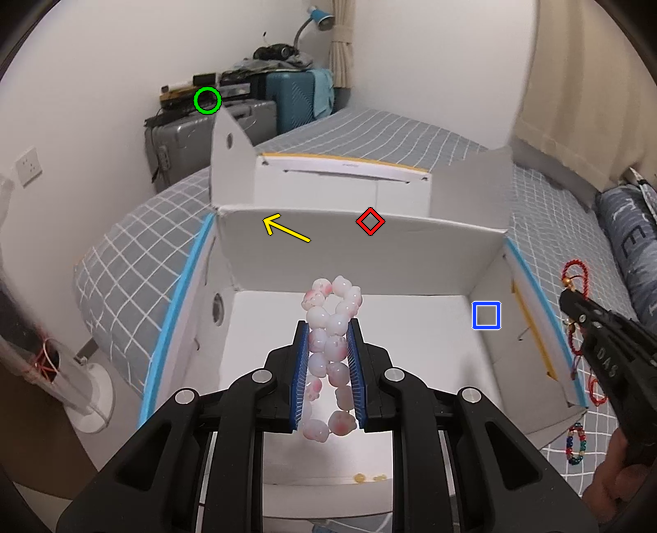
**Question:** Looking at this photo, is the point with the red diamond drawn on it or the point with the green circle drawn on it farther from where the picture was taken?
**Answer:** point with the green circle drawn on it

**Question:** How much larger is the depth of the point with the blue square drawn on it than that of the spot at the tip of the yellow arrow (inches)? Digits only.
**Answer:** 2.1

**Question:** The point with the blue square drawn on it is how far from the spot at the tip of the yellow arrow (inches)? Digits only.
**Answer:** 11.6

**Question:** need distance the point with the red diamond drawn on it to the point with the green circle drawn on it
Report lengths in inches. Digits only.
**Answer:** 31.6

